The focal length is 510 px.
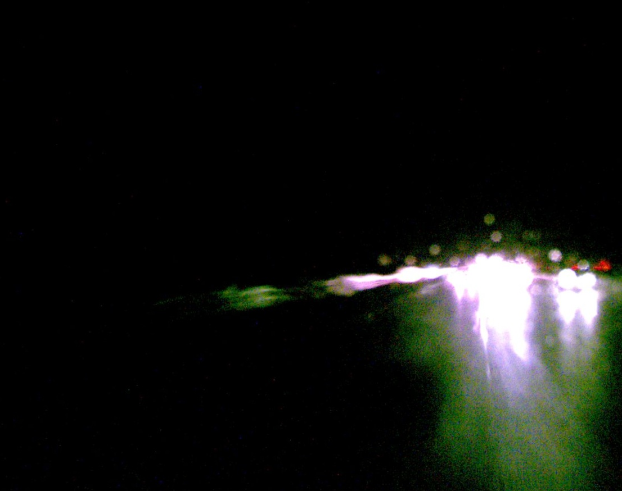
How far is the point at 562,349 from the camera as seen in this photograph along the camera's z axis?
354 inches

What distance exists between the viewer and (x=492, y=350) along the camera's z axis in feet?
30.8

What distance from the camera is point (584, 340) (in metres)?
9.86

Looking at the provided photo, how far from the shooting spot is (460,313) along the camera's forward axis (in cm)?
1759

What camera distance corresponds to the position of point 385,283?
37862mm

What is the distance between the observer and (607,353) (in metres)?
8.24

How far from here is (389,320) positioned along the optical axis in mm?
16374

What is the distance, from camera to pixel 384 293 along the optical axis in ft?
106
